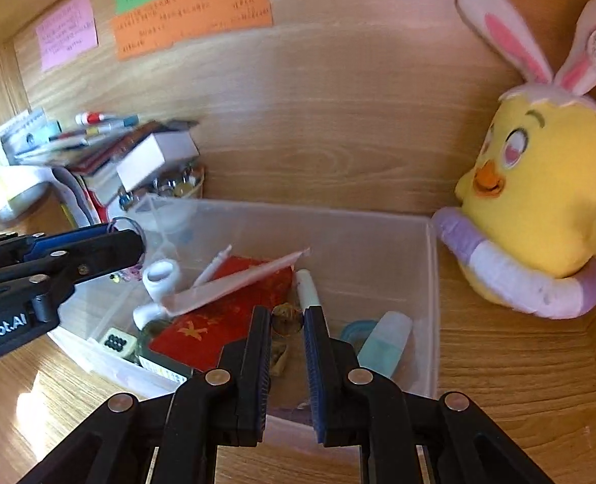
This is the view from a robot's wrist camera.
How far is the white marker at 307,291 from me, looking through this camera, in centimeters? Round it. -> 25 cm.
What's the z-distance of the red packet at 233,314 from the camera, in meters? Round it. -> 0.21 m.
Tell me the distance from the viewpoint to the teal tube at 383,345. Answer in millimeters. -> 185 mm.
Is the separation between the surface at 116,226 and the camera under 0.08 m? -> Nope.
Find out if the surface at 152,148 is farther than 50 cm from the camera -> Nope.
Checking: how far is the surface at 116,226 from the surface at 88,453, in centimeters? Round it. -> 14 cm.
